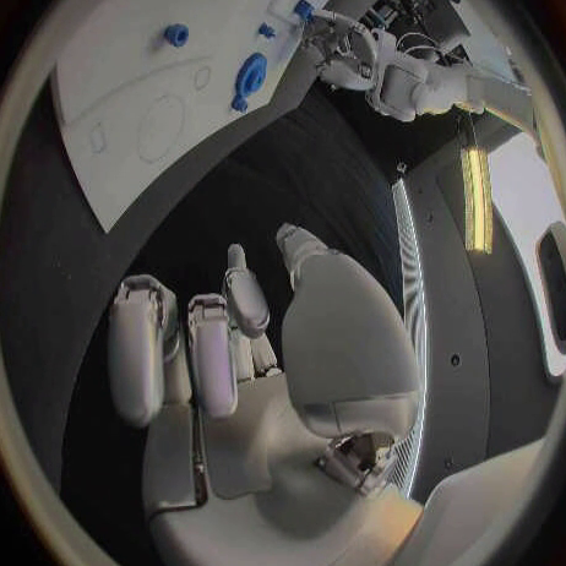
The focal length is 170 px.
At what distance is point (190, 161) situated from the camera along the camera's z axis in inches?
8.58

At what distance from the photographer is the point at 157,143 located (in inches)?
4.71

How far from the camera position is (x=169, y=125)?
0.119 m

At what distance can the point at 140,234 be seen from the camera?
18.7 cm

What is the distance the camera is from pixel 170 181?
0.654 feet

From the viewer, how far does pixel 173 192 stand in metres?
0.223

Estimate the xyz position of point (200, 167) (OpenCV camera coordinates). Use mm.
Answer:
(-154, -173, 258)

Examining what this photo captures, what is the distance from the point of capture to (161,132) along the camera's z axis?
0.114 meters

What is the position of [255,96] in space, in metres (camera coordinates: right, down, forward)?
(-0.052, -0.282, 0.233)

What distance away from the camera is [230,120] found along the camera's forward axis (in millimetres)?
226

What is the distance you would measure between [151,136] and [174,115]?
3.1 centimetres

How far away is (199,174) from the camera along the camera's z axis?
0.273 m

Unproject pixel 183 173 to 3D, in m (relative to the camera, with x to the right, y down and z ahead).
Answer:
(-0.163, -0.142, 0.218)
